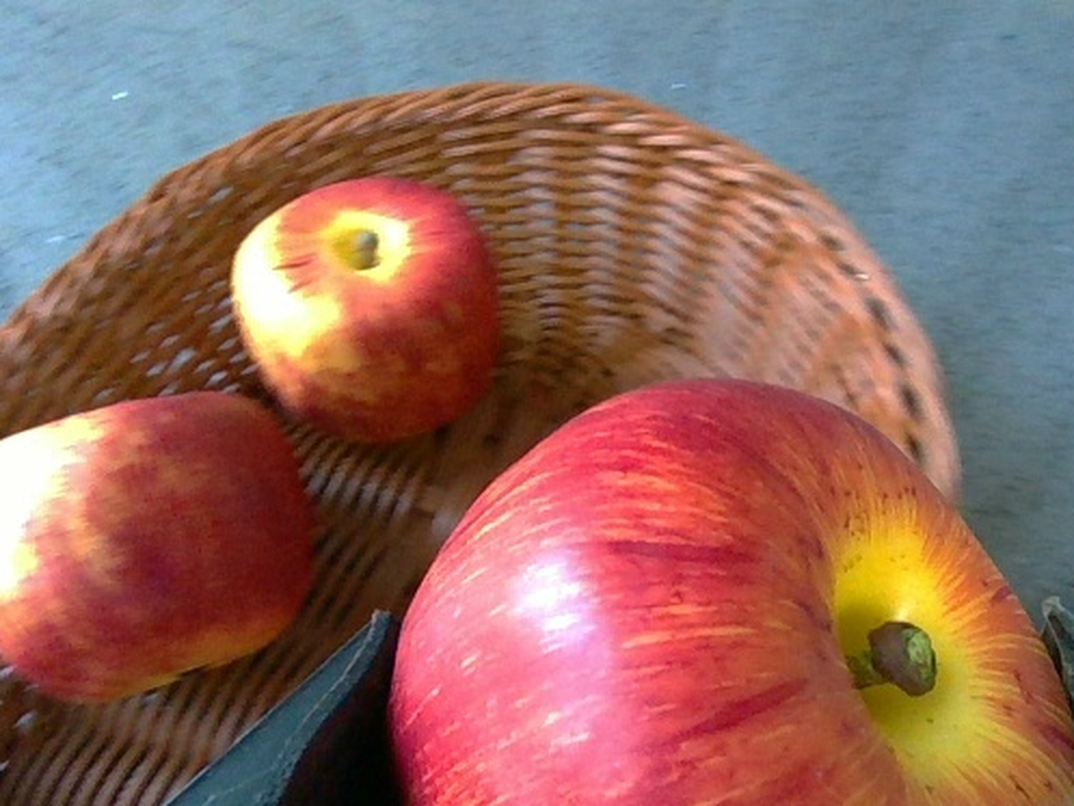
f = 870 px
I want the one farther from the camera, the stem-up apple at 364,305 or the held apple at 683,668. The more distant is the stem-up apple.
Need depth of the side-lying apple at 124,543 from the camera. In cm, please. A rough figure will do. That's 17 cm.
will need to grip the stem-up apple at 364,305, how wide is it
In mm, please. Roughly 68 mm.
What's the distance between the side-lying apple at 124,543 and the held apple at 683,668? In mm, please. Roughly 147 mm.
